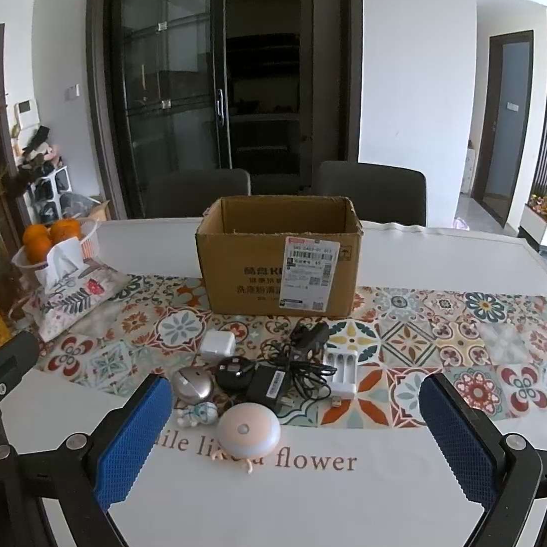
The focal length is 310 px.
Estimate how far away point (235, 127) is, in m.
2.610
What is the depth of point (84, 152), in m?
1.525
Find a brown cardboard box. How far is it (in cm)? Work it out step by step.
Position in the image: (241, 248)
Edges: (198, 254), (359, 257)
Size in pixels = √((359 − 198)² + (257 − 254)²) = 161 px
Real size ≈ 23.3 cm
Depth = focal length × real size ÷ size in pixels = 310 × 23.3 ÷ 161 = 44.9 cm
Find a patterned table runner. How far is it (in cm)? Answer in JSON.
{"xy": [517, 354], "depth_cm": 41.8}
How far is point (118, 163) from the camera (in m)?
1.671
